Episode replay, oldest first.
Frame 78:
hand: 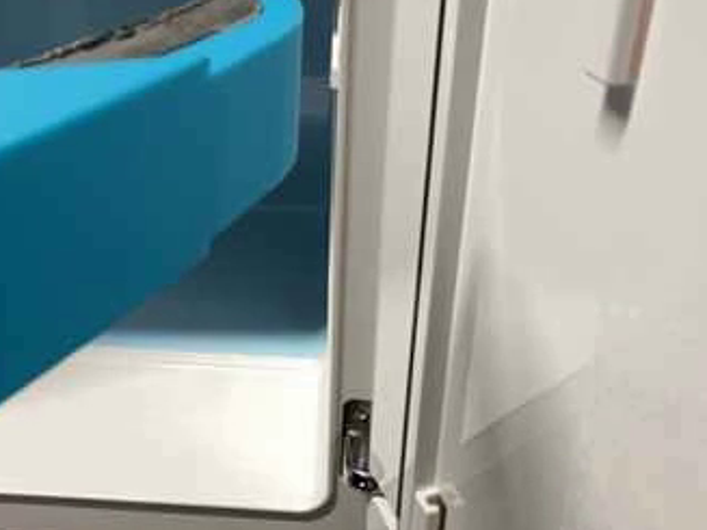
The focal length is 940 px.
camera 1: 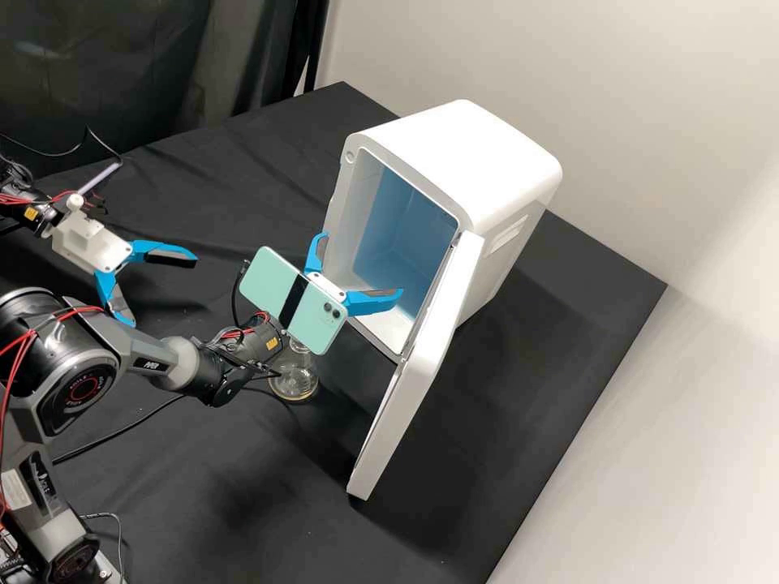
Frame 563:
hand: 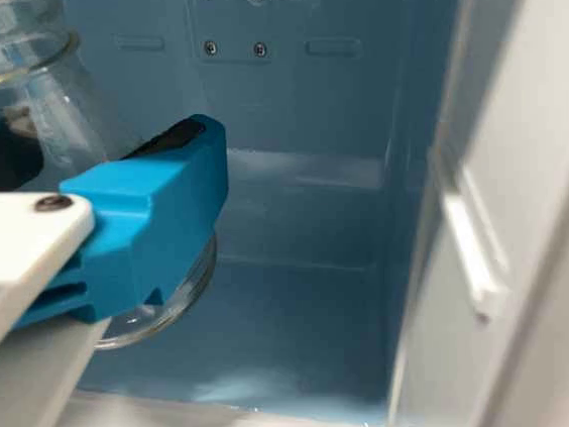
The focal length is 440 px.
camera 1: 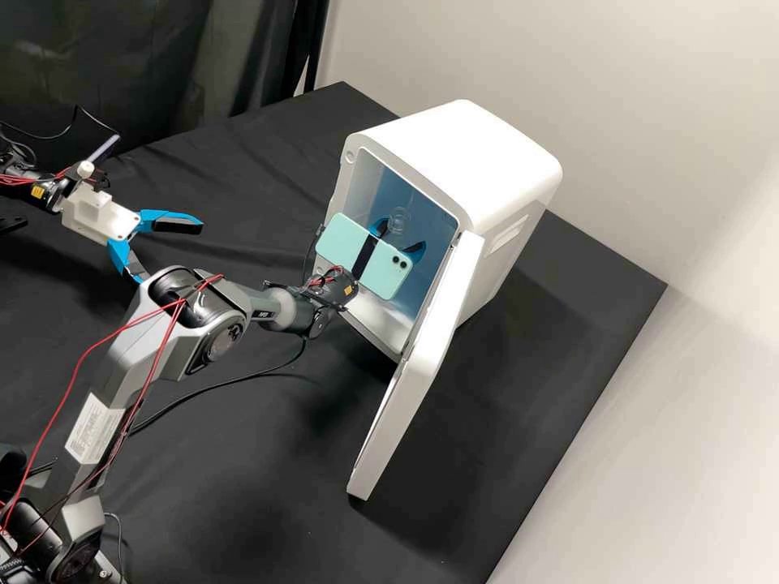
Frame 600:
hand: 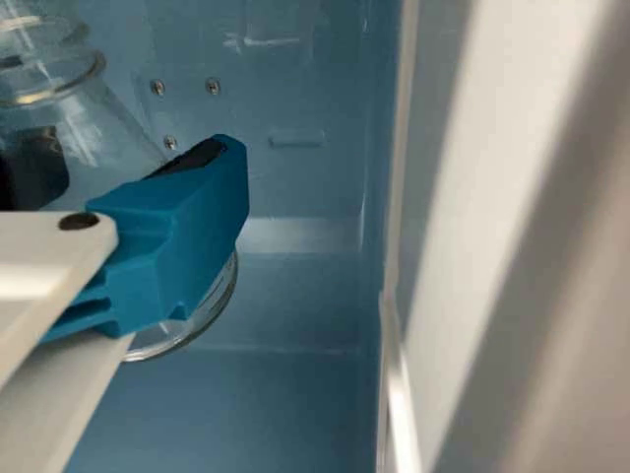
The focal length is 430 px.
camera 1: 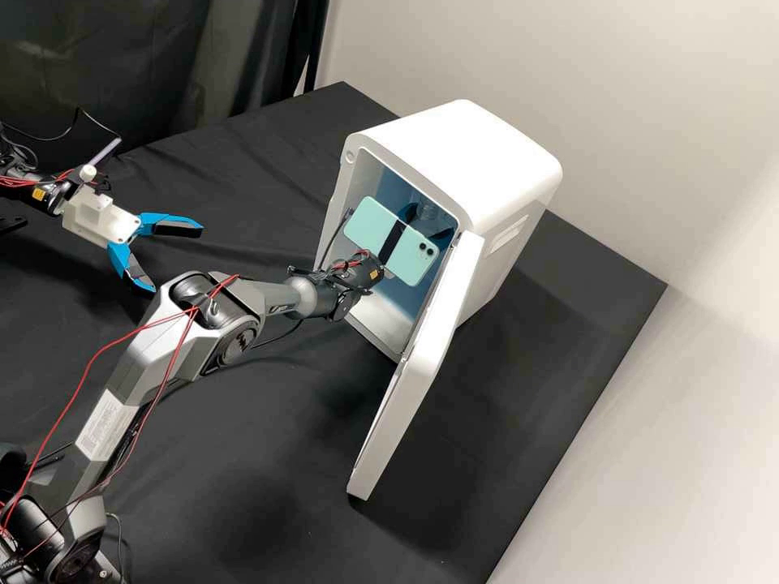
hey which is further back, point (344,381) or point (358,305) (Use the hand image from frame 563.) point (358,305)
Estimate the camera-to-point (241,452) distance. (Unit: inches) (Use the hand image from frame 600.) 9.9
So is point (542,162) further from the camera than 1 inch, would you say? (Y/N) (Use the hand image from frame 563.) Y
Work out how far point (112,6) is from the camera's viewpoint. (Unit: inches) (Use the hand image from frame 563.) 10.2
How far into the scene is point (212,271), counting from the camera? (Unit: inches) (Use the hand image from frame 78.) 18.1
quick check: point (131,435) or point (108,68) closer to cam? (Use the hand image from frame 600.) point (108,68)
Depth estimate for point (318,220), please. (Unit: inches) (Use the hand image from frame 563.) 12.4
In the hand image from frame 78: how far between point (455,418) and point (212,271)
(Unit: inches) 8.9
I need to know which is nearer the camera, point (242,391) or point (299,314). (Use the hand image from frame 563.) point (242,391)
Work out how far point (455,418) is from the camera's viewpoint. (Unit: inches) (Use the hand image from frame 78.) 10.2
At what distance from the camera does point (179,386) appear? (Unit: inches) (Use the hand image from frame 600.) 11.6
